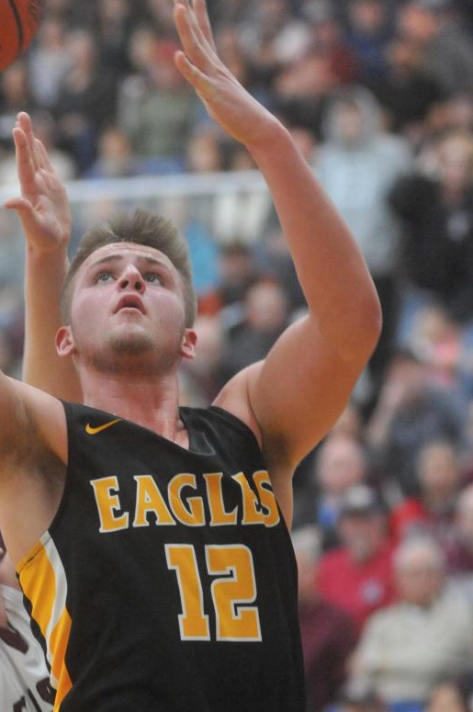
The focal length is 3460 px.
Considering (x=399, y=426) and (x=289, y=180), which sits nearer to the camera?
(x=289, y=180)

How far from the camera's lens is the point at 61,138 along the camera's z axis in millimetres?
27591

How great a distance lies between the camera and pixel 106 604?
6810 mm

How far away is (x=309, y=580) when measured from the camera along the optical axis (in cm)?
1830

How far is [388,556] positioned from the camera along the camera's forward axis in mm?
18979

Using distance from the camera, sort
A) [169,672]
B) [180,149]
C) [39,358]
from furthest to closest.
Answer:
[180,149] > [39,358] > [169,672]

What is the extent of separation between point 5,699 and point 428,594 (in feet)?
32.2

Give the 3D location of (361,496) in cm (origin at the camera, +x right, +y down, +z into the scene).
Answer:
(69, 78, 1924)

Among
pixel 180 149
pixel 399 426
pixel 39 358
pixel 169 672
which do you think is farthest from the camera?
pixel 180 149

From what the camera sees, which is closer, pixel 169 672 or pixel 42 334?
pixel 169 672

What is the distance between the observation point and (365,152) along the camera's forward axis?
22385mm

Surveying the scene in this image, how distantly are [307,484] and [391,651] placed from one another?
3182 mm

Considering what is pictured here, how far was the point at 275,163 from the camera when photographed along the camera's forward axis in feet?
24.1

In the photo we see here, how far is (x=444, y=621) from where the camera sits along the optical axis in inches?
690

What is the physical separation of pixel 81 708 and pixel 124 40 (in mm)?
23147

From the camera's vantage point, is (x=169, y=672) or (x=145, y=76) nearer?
(x=169, y=672)

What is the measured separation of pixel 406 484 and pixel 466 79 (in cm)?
590

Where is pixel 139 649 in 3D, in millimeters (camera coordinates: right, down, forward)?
(-190, 572, 6746)

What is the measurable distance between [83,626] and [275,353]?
3.76 feet

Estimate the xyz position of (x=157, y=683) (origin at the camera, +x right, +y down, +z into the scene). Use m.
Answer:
(-0.15, 0.64, 6.70)

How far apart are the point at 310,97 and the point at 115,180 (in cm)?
154

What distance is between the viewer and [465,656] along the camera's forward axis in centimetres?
1741

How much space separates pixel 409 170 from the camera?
22.1 metres
